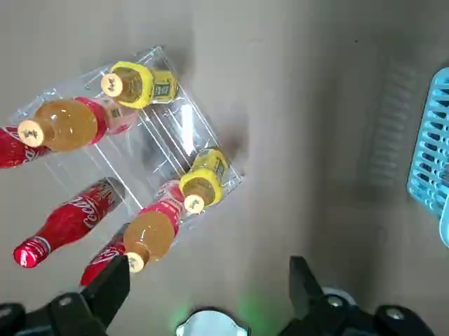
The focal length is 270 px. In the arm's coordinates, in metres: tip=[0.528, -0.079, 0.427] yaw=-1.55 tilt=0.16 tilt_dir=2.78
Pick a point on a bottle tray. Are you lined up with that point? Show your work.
Bottle tray: at (179, 126)
Going straight down, the gripper lands at: (237, 139)
Error right in the picture ≈ -0.122 m
Error up in the picture ≈ 0.028 m
Picture right, in the arm's axes = (cos(yaw), sin(yaw)) = (cos(-1.55), sin(-1.55)) = (0.021, -1.000)
Picture up, in the arm's axes = (-sin(yaw), cos(yaw)) = (1.000, 0.021)
Move = error right × picture right + error up × picture up = -0.122 × (0.021, -1.000) + 0.028 × (1.000, 0.021) = (0.025, 0.123) m
Goal = tip + move = (0.528, -0.079) + (0.025, 0.123) = (0.553, 0.044) m
Length of the move = √(0.025² + 0.123²) = 0.126 m
Lined up (within 0.02 m)? 0.126 ≥ 0.02, so no
